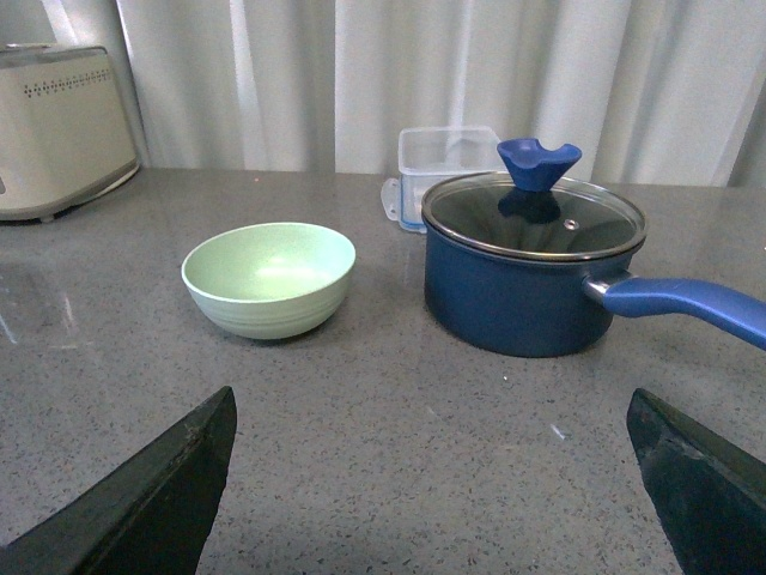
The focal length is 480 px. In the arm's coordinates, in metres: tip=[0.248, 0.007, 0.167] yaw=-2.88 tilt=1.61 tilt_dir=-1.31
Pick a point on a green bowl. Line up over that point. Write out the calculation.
Green bowl: pixel (271, 278)
Where the gripper would land: below the image
Offset right in the image: about -0.113 m
Offset up in the image: about 0.305 m
Image right, in the arm's axes = (cos(yaw), sin(yaw)) = (cos(-2.88), sin(-2.88)) = (-0.966, -0.259)
Image up, in the arm's axes = (-sin(yaw), cos(yaw)) = (0.259, -0.966)
Move = offset right * image right + offset up * image up = -0.113 * (-0.966, -0.259) + 0.305 * (0.259, -0.966) = (0.188, -0.265) m
New position = tip + move = (0.248, 0.007) + (0.188, -0.265) = (0.436, -0.258) m
Distance to move = sqrt(0.188^2 + (-0.265)^2) = 0.325 m
Lined up before moving (within 0.02 m)? 0.325 >= 0.02, so no
